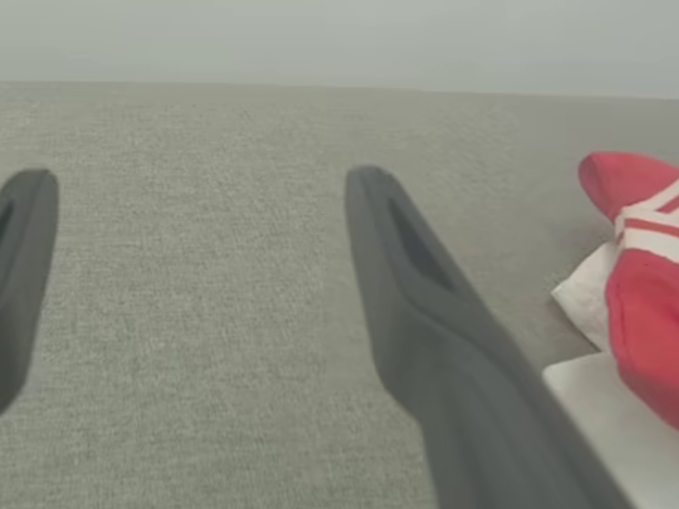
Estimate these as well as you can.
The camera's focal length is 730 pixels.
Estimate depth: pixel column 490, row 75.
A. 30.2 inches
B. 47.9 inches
A
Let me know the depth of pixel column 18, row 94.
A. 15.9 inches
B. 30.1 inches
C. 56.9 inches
A
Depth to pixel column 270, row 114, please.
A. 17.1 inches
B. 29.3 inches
A
